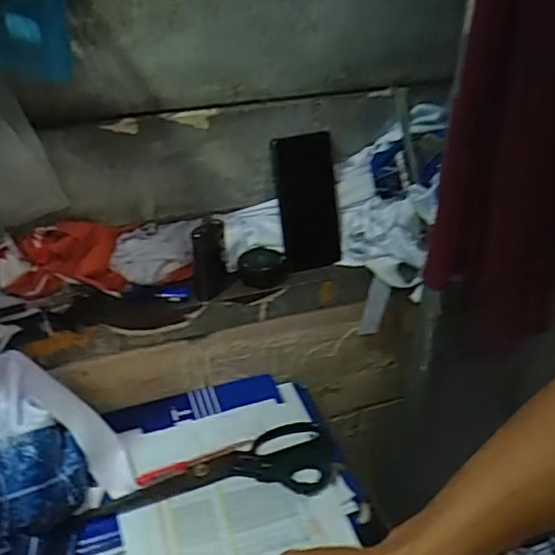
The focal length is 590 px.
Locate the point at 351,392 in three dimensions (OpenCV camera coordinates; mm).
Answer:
(110, 172, 886)

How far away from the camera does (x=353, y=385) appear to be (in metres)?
0.88

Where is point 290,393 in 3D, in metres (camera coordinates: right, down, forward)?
(0.017, 0.153, 0.780)

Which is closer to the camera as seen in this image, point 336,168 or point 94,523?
point 94,523

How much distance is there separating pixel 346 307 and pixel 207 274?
196 millimetres

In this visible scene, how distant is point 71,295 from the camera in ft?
2.28

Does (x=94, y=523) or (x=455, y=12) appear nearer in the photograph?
(x=94, y=523)

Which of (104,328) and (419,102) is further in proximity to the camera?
(419,102)

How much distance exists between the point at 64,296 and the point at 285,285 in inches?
10.29

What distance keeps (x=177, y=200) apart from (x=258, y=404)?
275mm

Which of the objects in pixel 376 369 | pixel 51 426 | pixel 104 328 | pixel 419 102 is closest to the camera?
pixel 51 426

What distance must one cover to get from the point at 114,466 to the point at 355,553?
0.30 m

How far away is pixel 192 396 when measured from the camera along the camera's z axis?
771 mm

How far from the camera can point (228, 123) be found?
0.68m

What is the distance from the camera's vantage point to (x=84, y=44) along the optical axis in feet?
1.93

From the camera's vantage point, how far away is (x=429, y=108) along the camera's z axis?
74.9 cm

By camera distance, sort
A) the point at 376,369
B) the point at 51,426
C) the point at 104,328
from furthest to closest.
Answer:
the point at 376,369 > the point at 104,328 > the point at 51,426

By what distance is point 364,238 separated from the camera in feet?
2.50

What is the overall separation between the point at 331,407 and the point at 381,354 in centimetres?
11.0

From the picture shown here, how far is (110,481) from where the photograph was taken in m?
0.65

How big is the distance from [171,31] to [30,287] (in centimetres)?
32.0

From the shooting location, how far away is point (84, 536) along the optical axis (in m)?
0.61

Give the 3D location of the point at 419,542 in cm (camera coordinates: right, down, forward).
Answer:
(10.6, 19.7, 44.1)
